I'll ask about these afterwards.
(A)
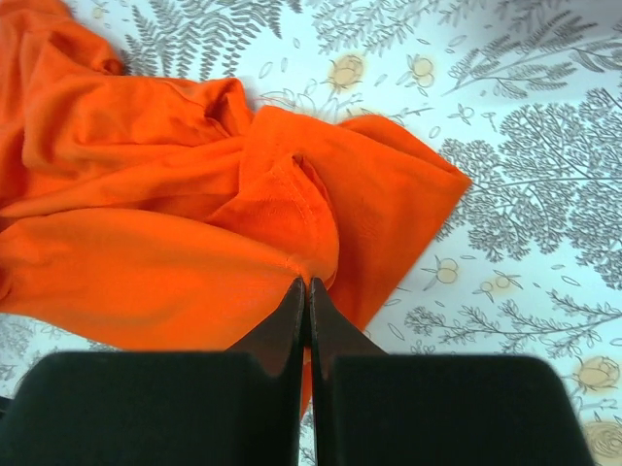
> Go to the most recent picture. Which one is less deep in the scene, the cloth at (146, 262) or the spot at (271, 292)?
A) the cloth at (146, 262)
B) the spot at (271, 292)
B) the spot at (271, 292)
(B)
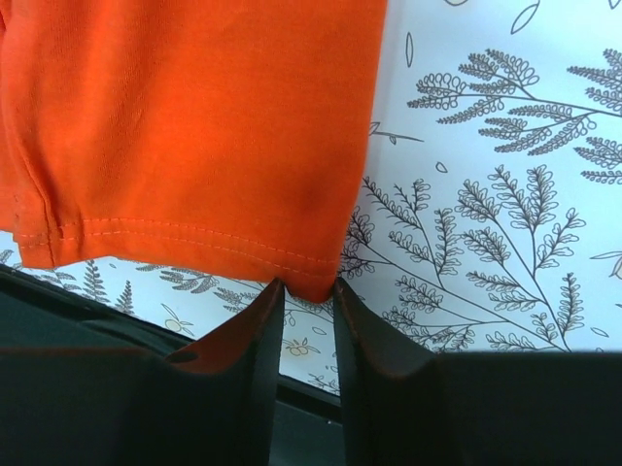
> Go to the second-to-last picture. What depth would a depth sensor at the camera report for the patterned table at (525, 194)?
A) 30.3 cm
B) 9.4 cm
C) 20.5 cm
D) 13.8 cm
C) 20.5 cm
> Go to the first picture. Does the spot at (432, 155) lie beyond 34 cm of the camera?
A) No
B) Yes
A) No
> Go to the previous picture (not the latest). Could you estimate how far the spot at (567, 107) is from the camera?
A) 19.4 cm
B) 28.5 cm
A) 19.4 cm
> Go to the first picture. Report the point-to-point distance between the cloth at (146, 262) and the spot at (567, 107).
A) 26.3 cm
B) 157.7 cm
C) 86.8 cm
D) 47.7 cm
A) 26.3 cm
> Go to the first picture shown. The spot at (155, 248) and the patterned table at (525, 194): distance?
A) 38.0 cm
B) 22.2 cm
B) 22.2 cm
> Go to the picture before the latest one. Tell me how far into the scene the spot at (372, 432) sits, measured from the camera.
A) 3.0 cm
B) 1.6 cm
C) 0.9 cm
A) 3.0 cm
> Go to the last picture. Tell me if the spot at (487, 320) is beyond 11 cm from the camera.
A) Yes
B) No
A) Yes
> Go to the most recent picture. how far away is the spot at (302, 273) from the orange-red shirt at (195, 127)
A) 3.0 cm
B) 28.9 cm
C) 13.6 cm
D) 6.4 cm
D) 6.4 cm
